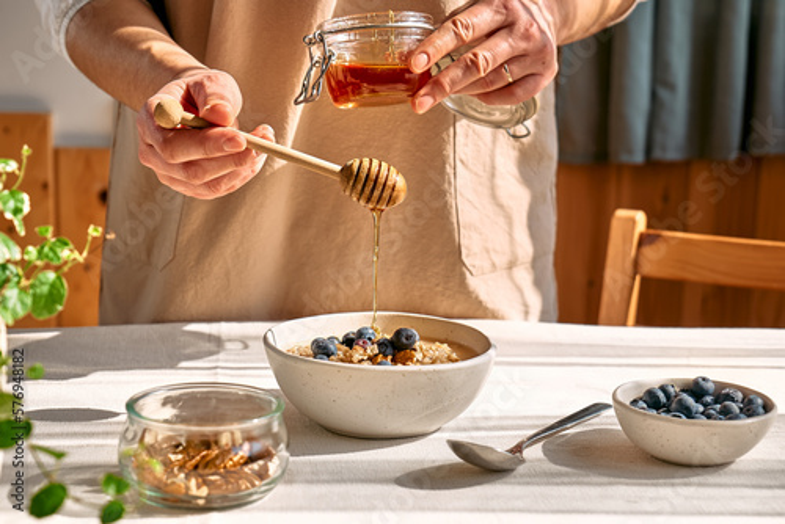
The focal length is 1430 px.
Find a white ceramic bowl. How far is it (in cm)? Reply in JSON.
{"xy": [379, 383], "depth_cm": 80.0}
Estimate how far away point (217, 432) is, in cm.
72.1
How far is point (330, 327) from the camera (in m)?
0.914
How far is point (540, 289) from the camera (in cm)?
121.7
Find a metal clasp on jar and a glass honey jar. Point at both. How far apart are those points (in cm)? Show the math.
Metal clasp on jar: pixel (314, 68), depth ≈ 99.6 cm
Glass honey jar: pixel (387, 71), depth ≈ 91.4 cm
Gap in the image plane ≈ 5.2 cm
Depth gap = 99.6 - 91.4 = 8.2 cm
Distance = sqrt(gap in the image plane^2 + depth gap^2) = sqrt(5.2^2 + 8.2^2) = 9.7 cm
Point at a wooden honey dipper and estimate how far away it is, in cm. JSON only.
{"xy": [352, 174], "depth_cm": 88.1}
